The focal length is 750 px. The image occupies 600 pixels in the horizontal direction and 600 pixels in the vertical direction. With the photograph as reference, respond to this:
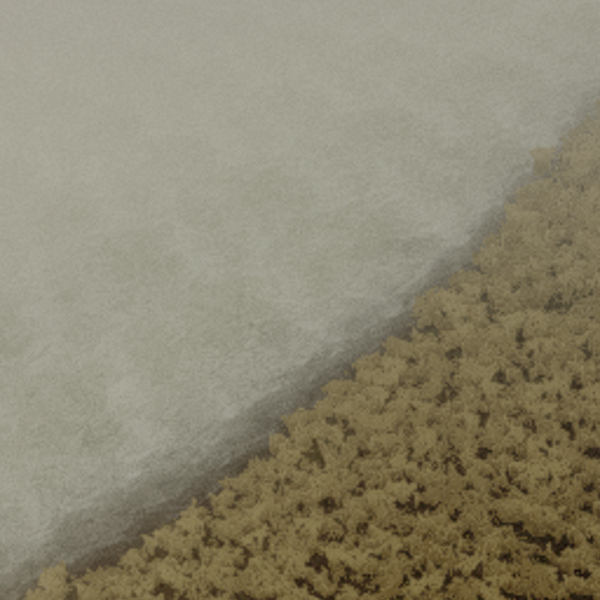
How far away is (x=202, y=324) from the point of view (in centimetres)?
2009

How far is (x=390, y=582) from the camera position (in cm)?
1221

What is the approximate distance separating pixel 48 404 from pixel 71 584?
602 centimetres

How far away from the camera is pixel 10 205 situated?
27871 mm

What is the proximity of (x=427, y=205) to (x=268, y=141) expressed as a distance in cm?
804

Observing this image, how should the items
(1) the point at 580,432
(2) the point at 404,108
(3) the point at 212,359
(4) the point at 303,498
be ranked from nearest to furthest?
(4) the point at 303,498
(1) the point at 580,432
(3) the point at 212,359
(2) the point at 404,108

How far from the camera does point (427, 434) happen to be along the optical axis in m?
14.9

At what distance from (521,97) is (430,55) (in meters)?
6.24

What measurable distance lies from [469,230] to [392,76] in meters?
12.6

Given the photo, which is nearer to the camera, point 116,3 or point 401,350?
point 401,350

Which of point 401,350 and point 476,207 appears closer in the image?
point 401,350

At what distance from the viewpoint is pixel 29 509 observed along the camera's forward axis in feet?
48.8

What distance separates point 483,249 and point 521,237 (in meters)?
1.10

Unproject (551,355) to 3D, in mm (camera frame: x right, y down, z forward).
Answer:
(5096, 1308, 16898)

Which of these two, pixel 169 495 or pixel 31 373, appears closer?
pixel 169 495

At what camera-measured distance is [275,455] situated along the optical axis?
50.6 ft

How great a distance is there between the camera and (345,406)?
1601cm

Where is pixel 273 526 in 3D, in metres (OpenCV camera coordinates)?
(-0.49, 4.24, 13.69)

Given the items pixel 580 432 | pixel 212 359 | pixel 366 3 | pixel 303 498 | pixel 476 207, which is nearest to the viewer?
pixel 303 498

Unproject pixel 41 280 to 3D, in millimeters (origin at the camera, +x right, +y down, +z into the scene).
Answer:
(-8117, -628, 23026)

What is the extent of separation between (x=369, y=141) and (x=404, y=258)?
7834 mm

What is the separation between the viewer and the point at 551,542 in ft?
43.3

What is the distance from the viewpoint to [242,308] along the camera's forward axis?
67.3 feet
